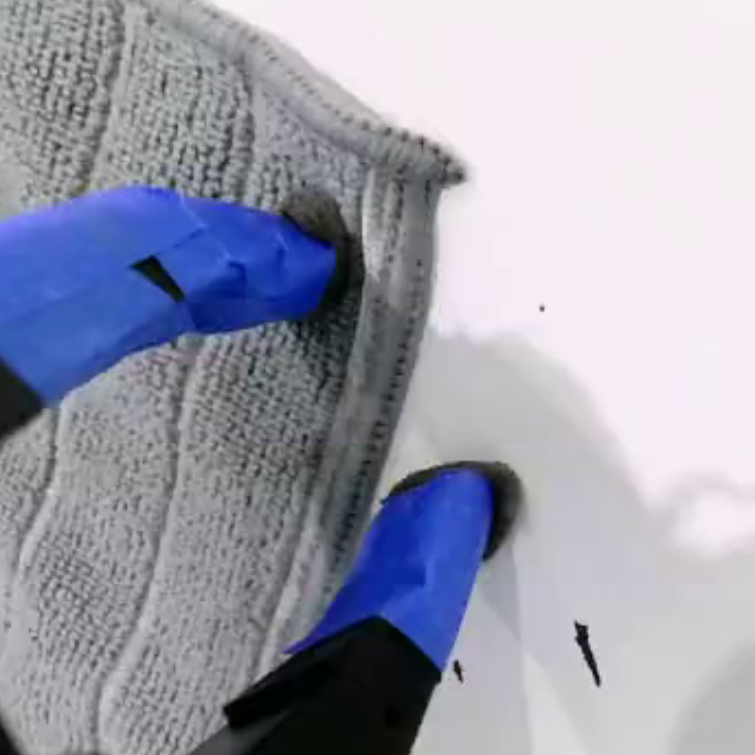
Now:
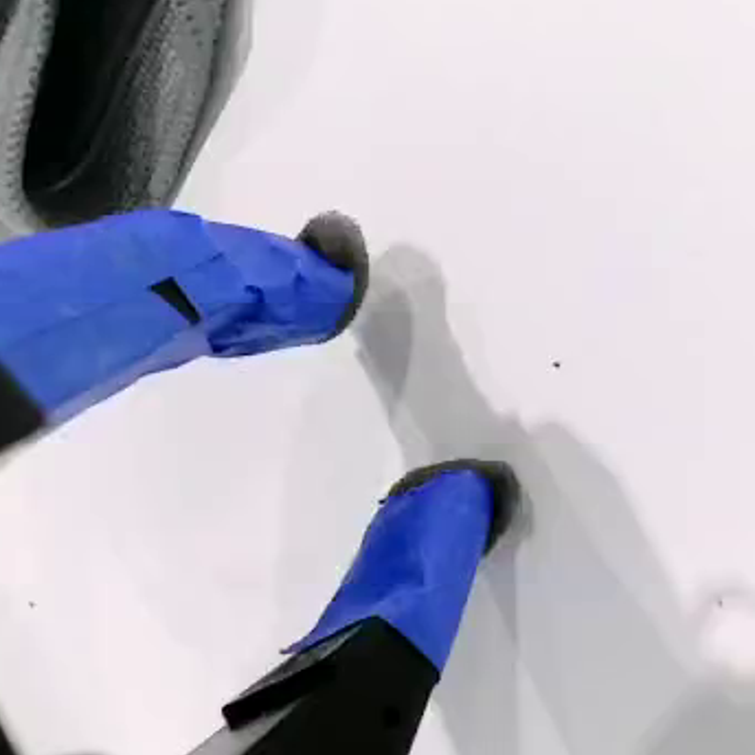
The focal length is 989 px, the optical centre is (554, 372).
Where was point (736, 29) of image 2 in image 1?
out of view
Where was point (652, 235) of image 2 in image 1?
out of view
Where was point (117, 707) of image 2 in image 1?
out of view
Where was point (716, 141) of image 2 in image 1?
out of view
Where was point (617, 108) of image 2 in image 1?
out of view
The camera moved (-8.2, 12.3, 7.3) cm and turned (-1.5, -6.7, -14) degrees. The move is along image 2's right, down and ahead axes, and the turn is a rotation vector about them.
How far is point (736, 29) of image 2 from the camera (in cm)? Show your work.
Same point in image 1: out of view, so can't triangulate
Depth ~ 10.2 cm
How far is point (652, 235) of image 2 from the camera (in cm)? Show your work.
Same point in image 1: out of view, so can't triangulate
Depth ~ 11.1 cm
